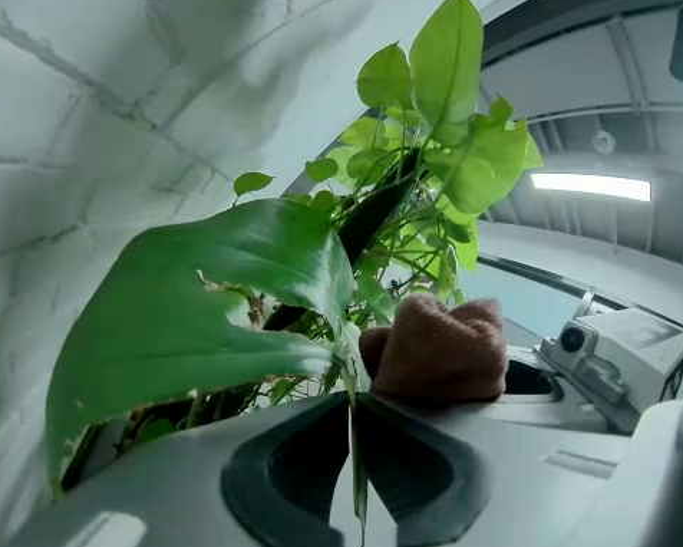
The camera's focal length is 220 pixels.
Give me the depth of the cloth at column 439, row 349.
approximately 71 mm
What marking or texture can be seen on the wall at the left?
The pale wall has a brick or block pattern with visible joint lines.
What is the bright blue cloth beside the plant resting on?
The cloth is brown, not blue; it's on a pale surface.
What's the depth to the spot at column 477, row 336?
approximately 69 mm
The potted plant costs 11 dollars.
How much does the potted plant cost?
11 dollars
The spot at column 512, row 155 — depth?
approximately 178 mm
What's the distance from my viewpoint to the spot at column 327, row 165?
approximately 513 mm
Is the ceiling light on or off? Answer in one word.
On
